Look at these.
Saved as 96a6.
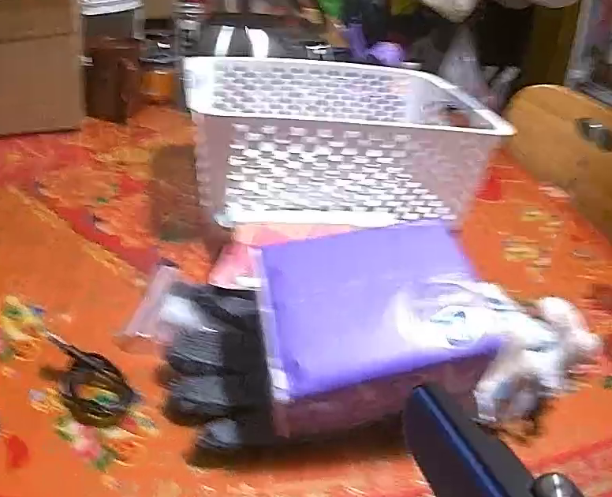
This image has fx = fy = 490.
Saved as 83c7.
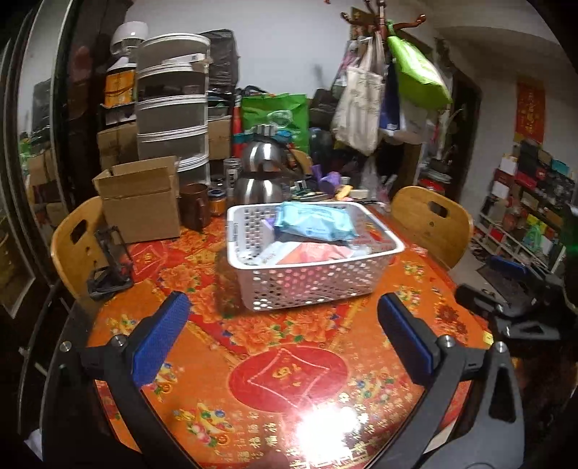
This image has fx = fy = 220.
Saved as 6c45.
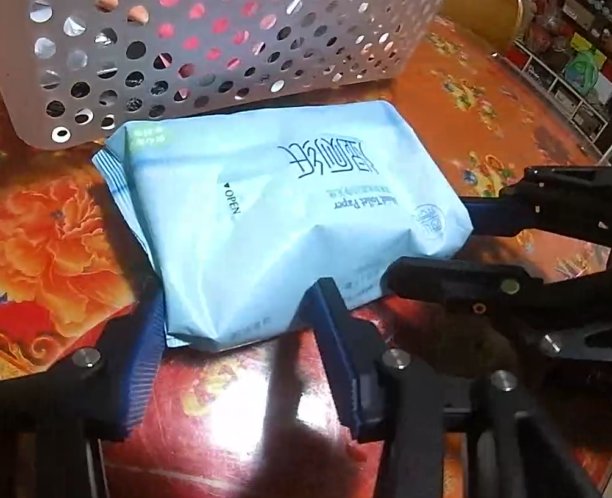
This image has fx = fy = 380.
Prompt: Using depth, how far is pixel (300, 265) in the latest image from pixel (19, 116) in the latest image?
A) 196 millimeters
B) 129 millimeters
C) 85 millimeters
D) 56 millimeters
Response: B

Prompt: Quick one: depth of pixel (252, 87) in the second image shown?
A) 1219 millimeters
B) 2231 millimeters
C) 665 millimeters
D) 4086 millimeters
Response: A

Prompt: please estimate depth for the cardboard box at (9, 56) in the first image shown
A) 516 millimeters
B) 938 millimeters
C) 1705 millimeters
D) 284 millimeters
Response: A

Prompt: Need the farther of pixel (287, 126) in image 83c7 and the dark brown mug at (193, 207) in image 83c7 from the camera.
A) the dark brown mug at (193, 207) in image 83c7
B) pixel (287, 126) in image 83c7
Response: B

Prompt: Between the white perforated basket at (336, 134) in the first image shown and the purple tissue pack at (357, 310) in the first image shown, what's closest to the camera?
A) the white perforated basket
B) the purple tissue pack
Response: B

